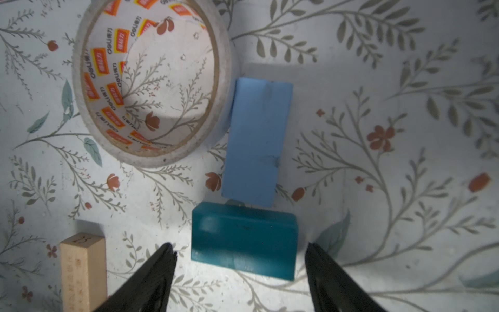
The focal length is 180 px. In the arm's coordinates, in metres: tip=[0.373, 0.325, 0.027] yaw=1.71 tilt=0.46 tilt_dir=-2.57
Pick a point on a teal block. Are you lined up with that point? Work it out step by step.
Teal block: pixel (243, 240)
Spot straight below the gripper: (243, 251)
Gap right in the image ≈ 0.000 m
Gap up in the image ≈ 0.006 m
Image right, in the arm's axes = (cos(yaw), sin(yaw)) = (cos(1.71), sin(1.71)) = (-0.139, 0.990)
Image up, in the arm's axes = (-sin(yaw), cos(yaw)) = (-0.990, -0.139)
Move = gap right · image right + gap up · image up = 0.000 · (-0.139, 0.990) + 0.006 · (-0.990, -0.139) = (-0.006, -0.001) m
New position = tip + move = (0.373, 0.325) + (-0.006, -0.001) = (0.367, 0.324) m
Distance to move = √((-0.006)² + (-0.001)²) = 0.006 m
Lined up (within 0.02 m)? 0.006 < 0.02, so yes
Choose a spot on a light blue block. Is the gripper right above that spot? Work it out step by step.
Light blue block: pixel (257, 140)
Spot straight below the gripper: (243, 251)
Gap right in the image ≈ 0.007 m
Gap up in the image ≈ 0.057 m
Image right, in the arm's axes = (cos(yaw), sin(yaw)) = (cos(1.71), sin(1.71)) = (-0.139, 0.990)
Image up, in the arm's axes = (-sin(yaw), cos(yaw)) = (-0.990, -0.139)
Move = gap right · image right + gap up · image up = 0.007 · (-0.139, 0.990) + 0.057 · (-0.990, -0.139) = (-0.057, -0.001) m
New position = tip + move = (0.373, 0.325) + (-0.057, -0.001) = (0.316, 0.324) m
Distance to move = √((-0.057)² + (-0.001)²) = 0.057 m
Lined up (within 0.02 m)? 0.057 ≥ 0.02, so no
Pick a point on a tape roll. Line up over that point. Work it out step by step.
Tape roll: pixel (151, 89)
Spot straight below the gripper: (243, 251)
Gap right in the image ≈ -0.065 m
Gap up in the image ≈ 0.089 m
Image right, in the arm's axes = (cos(yaw), sin(yaw)) = (cos(1.71), sin(1.71)) = (-0.139, 0.990)
Image up, in the arm's axes = (-sin(yaw), cos(yaw)) = (-0.990, -0.139)
Move = gap right · image right + gap up · image up = -0.065 · (-0.139, 0.990) + 0.089 · (-0.990, -0.139) = (-0.079, -0.077) m
New position = tip + move = (0.373, 0.325) + (-0.079, -0.077) = (0.294, 0.248) m
Distance to move = √((-0.079)² + (-0.077)²) = 0.110 m
Lined up already (within 0.02 m)? 0.110 ≥ 0.02, so no
